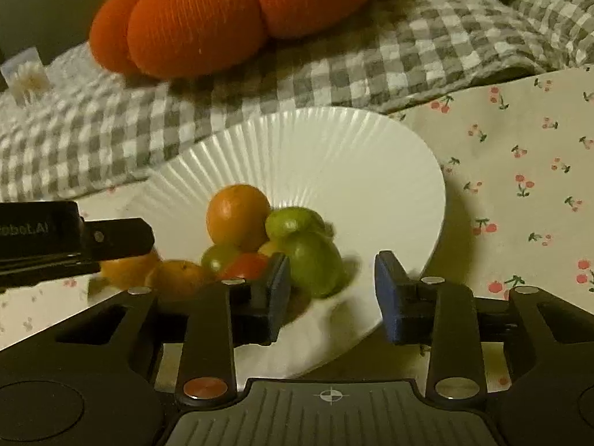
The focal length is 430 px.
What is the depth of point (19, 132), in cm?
41.5
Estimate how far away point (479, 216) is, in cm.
23.3
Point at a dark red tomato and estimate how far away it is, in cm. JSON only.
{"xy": [246, 266], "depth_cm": 18.8}
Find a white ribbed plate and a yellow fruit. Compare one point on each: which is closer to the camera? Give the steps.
White ribbed plate: at (355, 167), depth ≈ 26.3 cm
Yellow fruit: at (237, 212), depth ≈ 23.9 cm
Compare the depths: 23.9 < 26.3
Answer: yellow fruit
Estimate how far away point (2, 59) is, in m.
0.87
